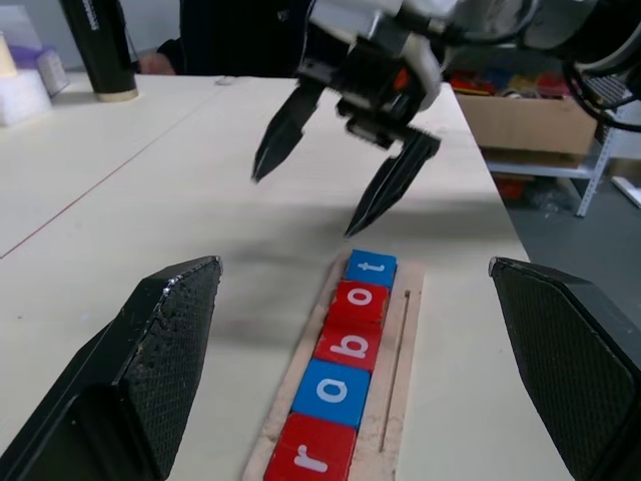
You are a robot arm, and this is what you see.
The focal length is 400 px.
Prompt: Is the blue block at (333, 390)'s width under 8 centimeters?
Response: Yes.

